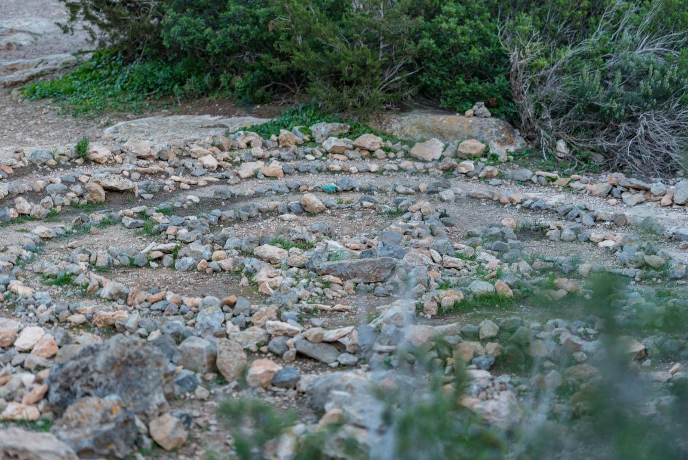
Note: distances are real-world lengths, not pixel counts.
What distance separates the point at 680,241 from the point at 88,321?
4999 millimetres

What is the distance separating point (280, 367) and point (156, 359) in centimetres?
75

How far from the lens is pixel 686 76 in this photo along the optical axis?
816cm

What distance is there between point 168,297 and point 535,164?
205 inches

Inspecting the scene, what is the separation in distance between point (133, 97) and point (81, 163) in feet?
10.6

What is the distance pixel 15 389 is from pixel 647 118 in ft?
24.7

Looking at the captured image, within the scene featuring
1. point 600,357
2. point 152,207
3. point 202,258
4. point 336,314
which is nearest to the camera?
point 600,357

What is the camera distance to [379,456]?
2156 millimetres

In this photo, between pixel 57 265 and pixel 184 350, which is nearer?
pixel 184 350

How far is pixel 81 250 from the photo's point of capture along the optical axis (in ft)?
18.1

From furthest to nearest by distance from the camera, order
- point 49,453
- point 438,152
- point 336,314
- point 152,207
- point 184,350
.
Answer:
point 438,152
point 152,207
point 336,314
point 184,350
point 49,453

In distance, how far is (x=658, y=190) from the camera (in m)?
7.27

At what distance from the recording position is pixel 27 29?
13.7 meters

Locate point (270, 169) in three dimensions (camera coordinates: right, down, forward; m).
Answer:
(-0.80, -0.66, 7.60)

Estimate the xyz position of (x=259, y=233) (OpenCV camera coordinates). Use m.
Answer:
(-0.74, 0.03, 6.08)

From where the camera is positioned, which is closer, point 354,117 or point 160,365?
point 160,365

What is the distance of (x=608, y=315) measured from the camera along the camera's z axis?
210 centimetres

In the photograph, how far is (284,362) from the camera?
12.9ft

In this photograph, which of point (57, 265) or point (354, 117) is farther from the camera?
point (354, 117)

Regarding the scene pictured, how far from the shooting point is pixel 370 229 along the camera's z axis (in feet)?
20.9

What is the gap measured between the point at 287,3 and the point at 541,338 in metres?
6.24

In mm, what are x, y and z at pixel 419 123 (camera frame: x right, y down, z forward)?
(964, -1352, 8805)

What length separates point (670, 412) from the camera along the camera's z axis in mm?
2586
